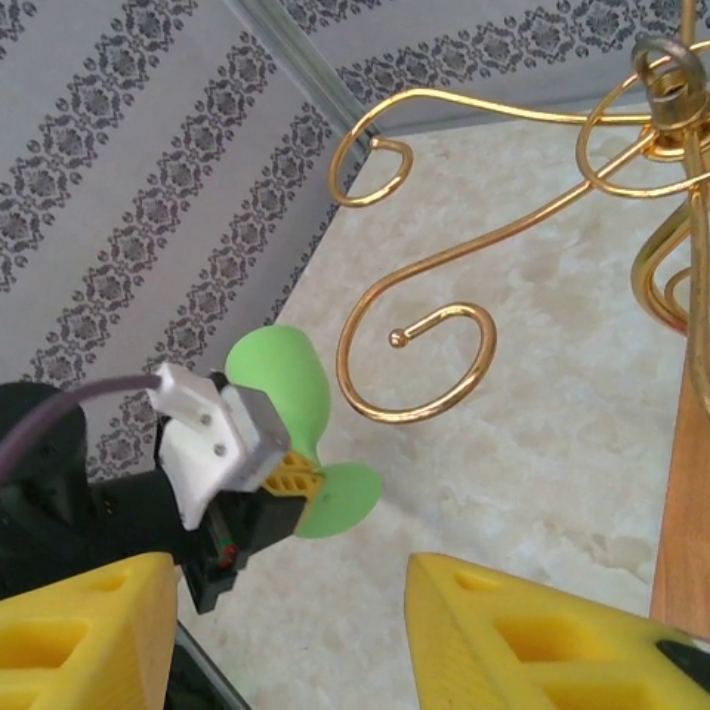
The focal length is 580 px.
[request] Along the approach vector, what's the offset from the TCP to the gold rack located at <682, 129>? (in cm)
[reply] 10.6 centimetres
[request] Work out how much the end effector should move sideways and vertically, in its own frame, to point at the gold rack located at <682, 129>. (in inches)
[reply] Right 4.4 inches and up 2.4 inches
